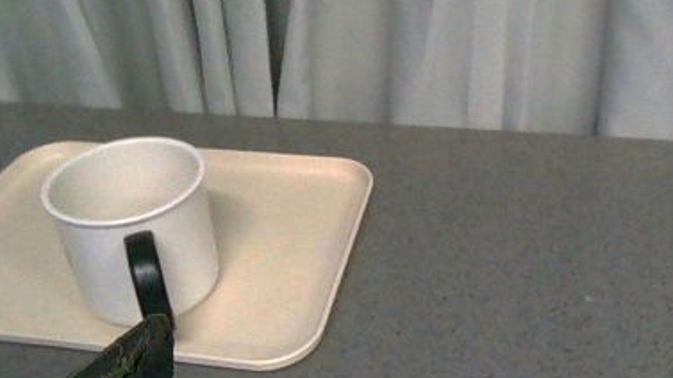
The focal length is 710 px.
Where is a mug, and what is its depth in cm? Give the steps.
Location: (136, 221)
Opposite edges: (65, 246), (209, 214)
Size in the image = √((209 − 65)² + (246 − 214)²) = 148 px
True size ≈ 8.3 cm
Distance = focal length × true size / size in the image = 710 × 8.3 / 148 = 39.8 cm
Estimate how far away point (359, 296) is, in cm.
46.8
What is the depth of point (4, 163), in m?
0.626
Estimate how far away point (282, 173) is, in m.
0.596
